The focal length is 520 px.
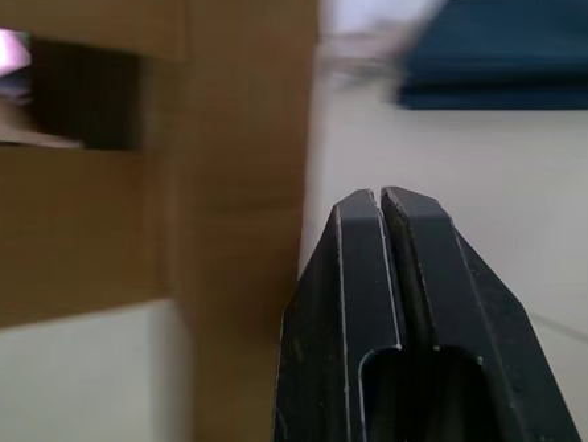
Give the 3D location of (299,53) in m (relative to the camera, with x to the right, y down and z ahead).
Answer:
(0.001, -0.025, 0.077)

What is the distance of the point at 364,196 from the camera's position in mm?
77

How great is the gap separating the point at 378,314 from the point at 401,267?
0.010 m

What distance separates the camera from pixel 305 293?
2.80 inches

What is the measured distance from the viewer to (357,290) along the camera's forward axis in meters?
0.064

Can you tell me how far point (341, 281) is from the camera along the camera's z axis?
0.065 metres

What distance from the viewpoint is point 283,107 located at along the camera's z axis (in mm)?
78

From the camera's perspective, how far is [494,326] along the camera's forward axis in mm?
61

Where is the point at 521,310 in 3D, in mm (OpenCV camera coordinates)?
(29, 11, 65)

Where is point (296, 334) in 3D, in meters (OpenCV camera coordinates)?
(0.000, 0.015, 0.068)

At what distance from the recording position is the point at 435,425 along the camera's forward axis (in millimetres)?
62

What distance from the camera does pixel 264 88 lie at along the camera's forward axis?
7.7 cm

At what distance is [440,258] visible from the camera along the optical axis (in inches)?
2.65

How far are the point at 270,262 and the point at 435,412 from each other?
0.032 m
